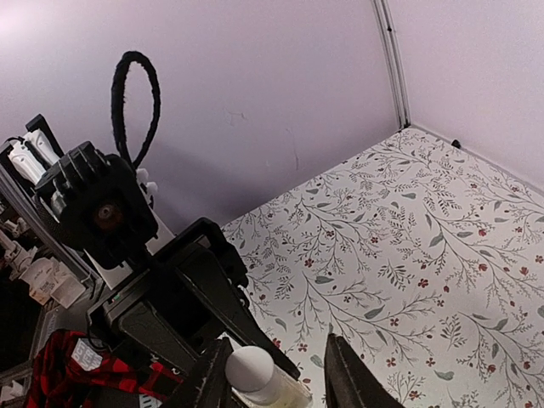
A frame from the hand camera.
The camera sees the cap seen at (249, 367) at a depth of three inches.
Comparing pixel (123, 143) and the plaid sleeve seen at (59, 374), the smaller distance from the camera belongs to pixel (123, 143).
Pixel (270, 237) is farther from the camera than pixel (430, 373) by twelve inches.
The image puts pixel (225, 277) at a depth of six inches.
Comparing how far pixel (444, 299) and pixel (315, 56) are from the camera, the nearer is pixel (444, 299).
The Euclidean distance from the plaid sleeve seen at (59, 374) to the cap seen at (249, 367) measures twenty-five inches.
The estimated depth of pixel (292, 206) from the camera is twenty-six inches.
